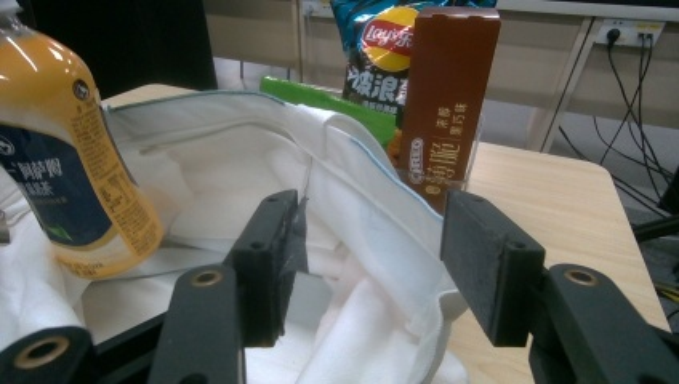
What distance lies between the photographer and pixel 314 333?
24.7 cm

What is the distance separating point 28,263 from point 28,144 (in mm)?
99

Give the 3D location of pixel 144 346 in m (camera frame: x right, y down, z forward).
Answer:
(-0.034, 0.027, 0.061)

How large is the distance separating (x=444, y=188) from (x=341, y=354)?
0.544ft

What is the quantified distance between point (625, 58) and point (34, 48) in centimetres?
162.1

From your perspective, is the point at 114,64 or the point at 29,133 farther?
the point at 114,64

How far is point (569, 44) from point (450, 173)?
1.385m

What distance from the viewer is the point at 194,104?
0.230m

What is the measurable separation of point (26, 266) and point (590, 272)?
0.950 feet

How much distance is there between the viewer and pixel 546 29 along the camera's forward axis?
1293 mm

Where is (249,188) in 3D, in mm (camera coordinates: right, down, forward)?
(-78, -4, 301)

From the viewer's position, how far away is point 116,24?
1.302m

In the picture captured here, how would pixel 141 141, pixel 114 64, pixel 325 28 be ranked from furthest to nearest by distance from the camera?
pixel 325 28 → pixel 114 64 → pixel 141 141

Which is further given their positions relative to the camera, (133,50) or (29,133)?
(133,50)

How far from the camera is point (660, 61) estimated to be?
119.0 cm

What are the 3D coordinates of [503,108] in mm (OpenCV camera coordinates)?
(1070, -553, 2258)

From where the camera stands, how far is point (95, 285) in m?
0.274

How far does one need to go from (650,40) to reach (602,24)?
15.4 centimetres

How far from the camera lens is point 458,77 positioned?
0.773ft

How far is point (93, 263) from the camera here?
0.206m

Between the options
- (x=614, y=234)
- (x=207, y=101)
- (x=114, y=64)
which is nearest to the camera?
(x=207, y=101)

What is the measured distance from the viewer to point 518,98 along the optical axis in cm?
146.9
